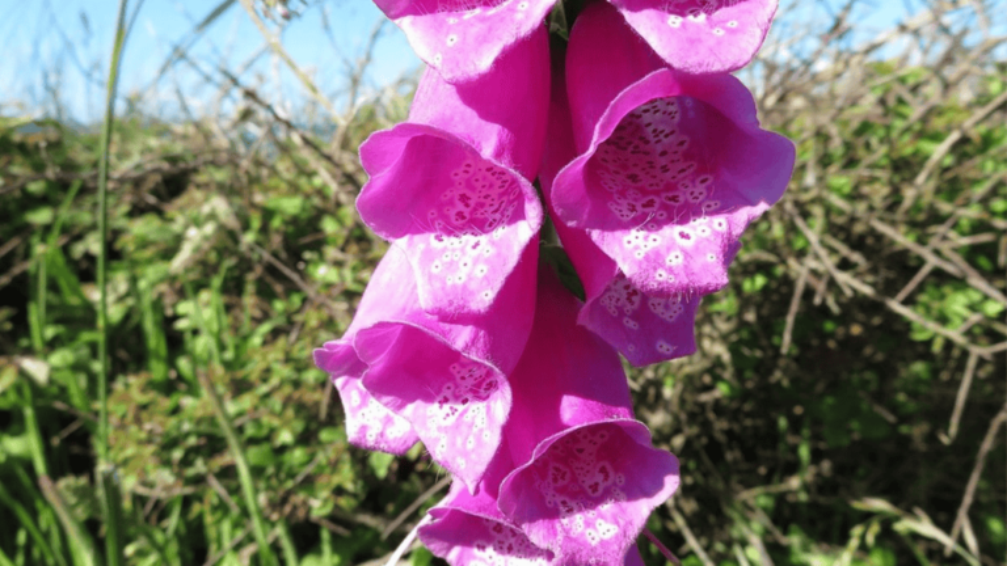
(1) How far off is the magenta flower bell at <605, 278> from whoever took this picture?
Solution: 11.4 cm
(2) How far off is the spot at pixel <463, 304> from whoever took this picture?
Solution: 10.7 cm
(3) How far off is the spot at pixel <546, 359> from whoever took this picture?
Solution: 12.7 cm
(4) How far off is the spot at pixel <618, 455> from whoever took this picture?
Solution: 12.4 cm
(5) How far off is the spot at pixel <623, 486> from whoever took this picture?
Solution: 11.9 cm
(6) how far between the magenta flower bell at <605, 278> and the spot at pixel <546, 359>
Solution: 2.0 cm
